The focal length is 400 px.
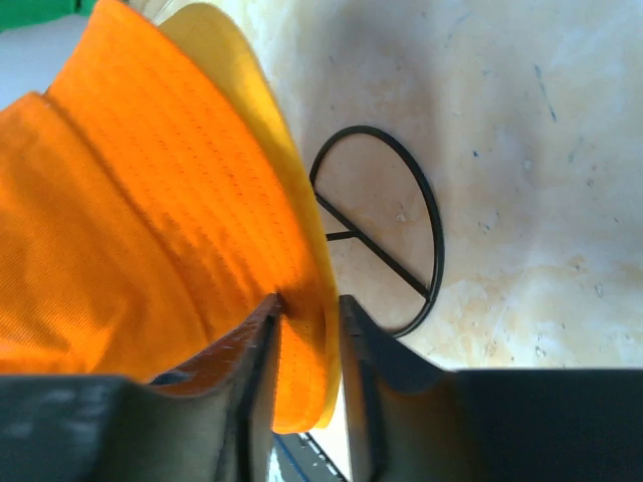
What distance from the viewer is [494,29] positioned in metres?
0.164

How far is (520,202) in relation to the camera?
16.9 cm

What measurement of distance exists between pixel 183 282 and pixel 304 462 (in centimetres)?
37.0

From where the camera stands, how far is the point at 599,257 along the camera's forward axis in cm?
14.7

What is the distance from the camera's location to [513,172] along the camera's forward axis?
0.169 metres

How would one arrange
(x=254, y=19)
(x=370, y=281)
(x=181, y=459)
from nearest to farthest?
(x=181, y=459)
(x=370, y=281)
(x=254, y=19)

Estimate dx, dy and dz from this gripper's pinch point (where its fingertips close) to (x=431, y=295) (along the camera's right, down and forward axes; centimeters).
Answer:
(6.6, 0.9, 7.2)

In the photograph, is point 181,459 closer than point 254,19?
Yes

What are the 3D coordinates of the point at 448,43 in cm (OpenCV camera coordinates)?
(6.0, -9.5, 18.4)

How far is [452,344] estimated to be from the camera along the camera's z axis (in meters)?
0.219

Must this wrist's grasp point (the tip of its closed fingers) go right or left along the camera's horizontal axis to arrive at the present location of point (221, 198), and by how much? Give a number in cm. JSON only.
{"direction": "left", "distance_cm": 3.1}

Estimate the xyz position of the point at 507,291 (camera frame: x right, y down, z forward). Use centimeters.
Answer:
(8.7, 2.2, 18.3)

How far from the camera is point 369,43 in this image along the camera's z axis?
229 millimetres

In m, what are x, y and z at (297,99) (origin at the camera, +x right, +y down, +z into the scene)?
(-0.019, -0.114, 0.310)

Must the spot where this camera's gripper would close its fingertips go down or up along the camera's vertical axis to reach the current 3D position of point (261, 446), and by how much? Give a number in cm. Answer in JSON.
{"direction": "down", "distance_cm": 2.4}

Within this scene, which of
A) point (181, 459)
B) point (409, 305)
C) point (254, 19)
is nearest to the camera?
point (181, 459)

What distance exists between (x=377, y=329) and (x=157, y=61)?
111 millimetres

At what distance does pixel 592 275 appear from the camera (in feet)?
0.493

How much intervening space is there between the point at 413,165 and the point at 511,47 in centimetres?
7.3

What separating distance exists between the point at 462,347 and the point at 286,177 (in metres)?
0.144

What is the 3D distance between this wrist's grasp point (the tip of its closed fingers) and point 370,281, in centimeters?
13.2

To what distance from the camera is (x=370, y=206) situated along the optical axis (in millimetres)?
259

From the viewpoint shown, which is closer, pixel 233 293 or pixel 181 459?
pixel 181 459

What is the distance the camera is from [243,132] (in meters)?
0.129

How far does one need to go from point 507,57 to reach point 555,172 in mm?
52

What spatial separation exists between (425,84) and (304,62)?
124 millimetres

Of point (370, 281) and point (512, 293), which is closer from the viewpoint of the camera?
point (512, 293)
